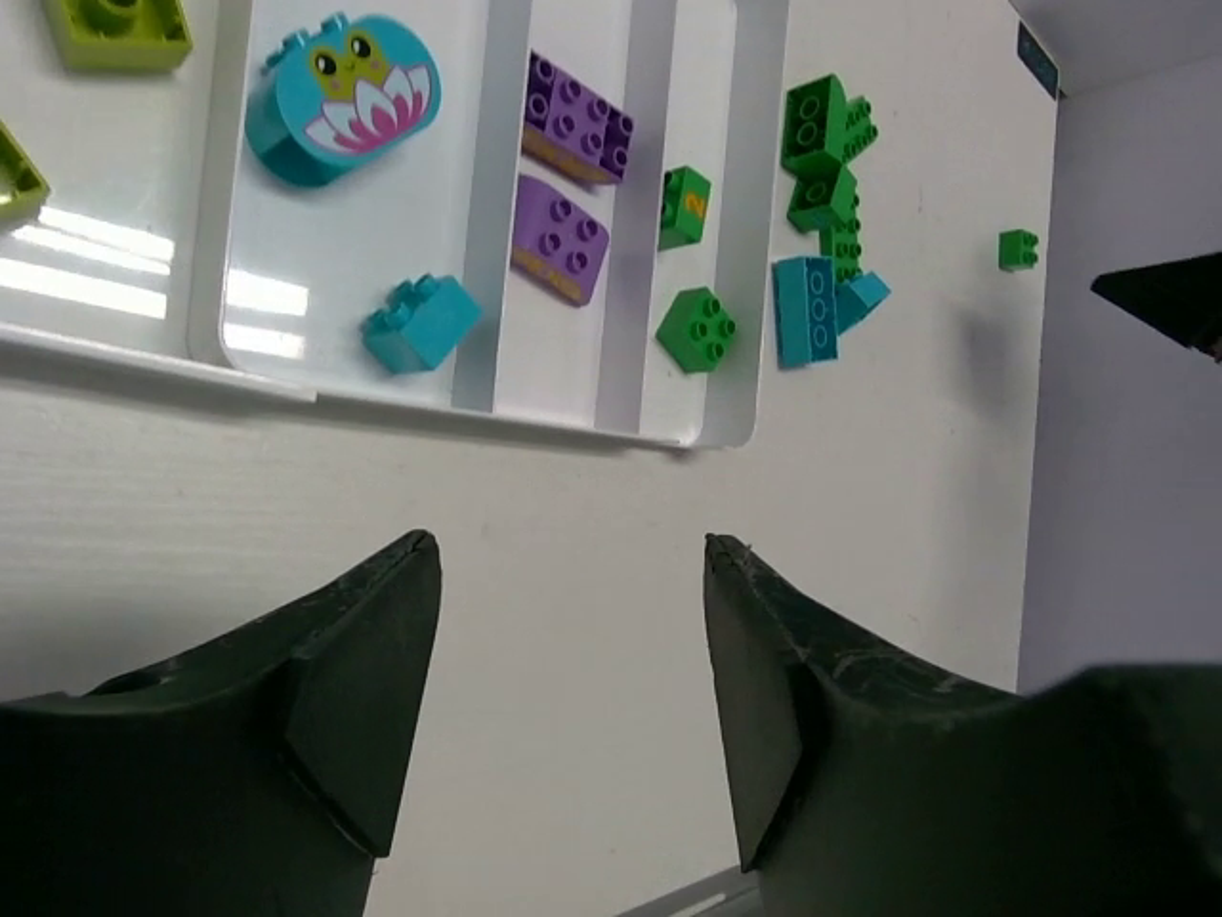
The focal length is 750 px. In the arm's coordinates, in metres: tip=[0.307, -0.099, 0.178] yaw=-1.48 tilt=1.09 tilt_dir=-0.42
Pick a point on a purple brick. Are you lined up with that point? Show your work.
Purple brick: at (562, 239)
Where the gripper would land if it went straight down: (273, 512)
Error right in the picture ~ 0.108 m
Error up in the picture ~ 0.113 m
Picture right, in the arm's axes = (cos(yaw), sin(yaw)) = (cos(-1.48), sin(-1.48)) = (0.091, -0.996)
Picture up, in the arm's axes = (-sin(yaw), cos(yaw)) = (0.996, 0.091)
Move = error right * picture right + error up * picture up = 0.108 * (0.091, -0.996) + 0.113 * (0.996, 0.091) = (0.122, -0.097) m
Goal = tip + move = (0.307, -0.099) + (0.122, -0.097) = (0.429, -0.196) m
Distance to move = sqrt(0.122**2 + (-0.097)**2) = 0.156 m
Lined up (within 0.02 m)? 0.156 >= 0.02, so no
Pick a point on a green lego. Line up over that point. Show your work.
Green lego: at (100, 33)
Where the gripper would land if it went straight down: (273, 512)
Error right in the picture ~ -0.057 m
Error up in the picture ~ 0.143 m
Picture right, in the arm's axes = (cos(yaw), sin(yaw)) = (cos(-1.48), sin(-1.48)) = (0.091, -0.996)
Picture up, in the arm's axes = (-sin(yaw), cos(yaw)) = (0.996, 0.091)
Move = error right * picture right + error up * picture up = -0.057 * (0.091, -0.996) + 0.143 * (0.996, 0.091) = (0.137, 0.070) m
Goal = tip + move = (0.307, -0.099) + (0.137, 0.070) = (0.444, -0.029) m
Distance to move = sqrt(0.137**2 + 0.070**2) = 0.154 m
Lined up already (within 0.02 m)? 0.154 >= 0.02, so no
